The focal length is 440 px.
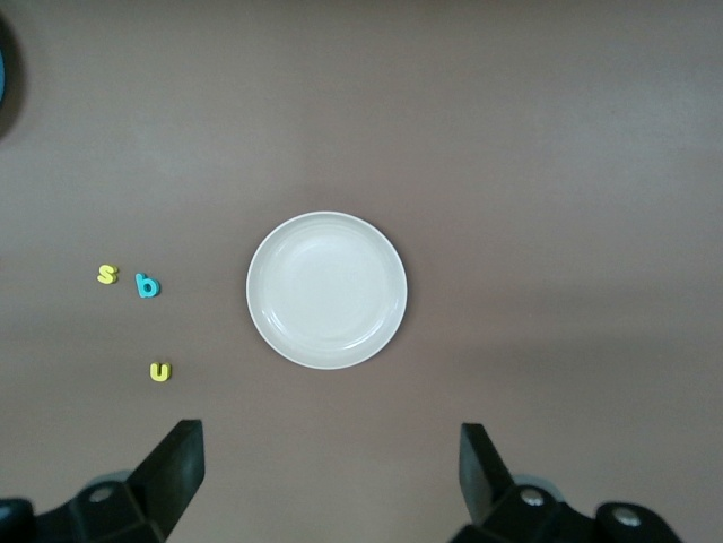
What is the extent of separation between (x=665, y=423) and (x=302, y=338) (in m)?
0.49

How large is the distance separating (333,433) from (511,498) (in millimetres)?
522

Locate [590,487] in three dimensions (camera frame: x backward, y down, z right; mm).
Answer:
(-592, 292, 309)

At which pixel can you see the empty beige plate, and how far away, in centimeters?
(327, 290), 55.9 centimeters

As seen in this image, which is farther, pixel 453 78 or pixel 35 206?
pixel 35 206

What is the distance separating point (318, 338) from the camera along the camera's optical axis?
1.864ft

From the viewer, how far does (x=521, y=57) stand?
514 millimetres

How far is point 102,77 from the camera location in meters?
0.53

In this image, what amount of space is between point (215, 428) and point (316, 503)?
0.584 ft

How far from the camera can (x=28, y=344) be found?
1.934 feet

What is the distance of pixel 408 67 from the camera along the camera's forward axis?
0.52 meters

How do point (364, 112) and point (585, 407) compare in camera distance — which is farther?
point (585, 407)

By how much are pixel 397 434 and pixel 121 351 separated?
0.39 m

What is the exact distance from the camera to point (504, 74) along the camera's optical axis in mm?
518

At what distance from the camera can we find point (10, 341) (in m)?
0.59

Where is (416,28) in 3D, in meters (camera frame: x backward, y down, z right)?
(-0.514, -0.289, 0.061)

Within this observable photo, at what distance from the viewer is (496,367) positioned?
0.57 meters
